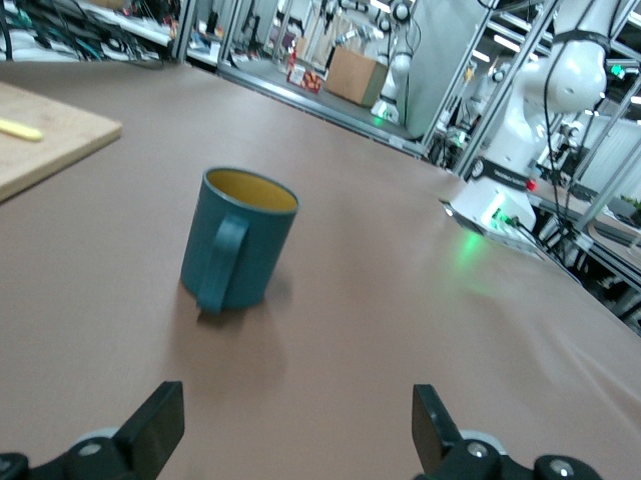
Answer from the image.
**Question:** Which sideways move, left or right, gets the gripper away from the handle at (227, 240)?
1: right
2: left
**Answer:** 1: right

**Question:** where is the handle at (227, 240) relative to the dark teal cup at (245, 212) in camera left/right, up/down, forward/back terms?
1: left: 0.5 inches / up: 0.8 inches / back: 0.2 inches
2: left: 0.5 inches / down: 0.8 inches / back: 0.2 inches
**Answer:** 2: left: 0.5 inches / down: 0.8 inches / back: 0.2 inches

